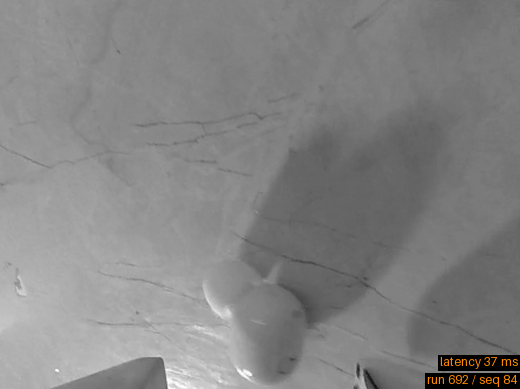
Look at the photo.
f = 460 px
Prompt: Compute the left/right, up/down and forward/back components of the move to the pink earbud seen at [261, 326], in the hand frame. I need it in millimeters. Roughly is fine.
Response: 0 millimetres to the right, 7 millimetres up and 9 millimetres forward

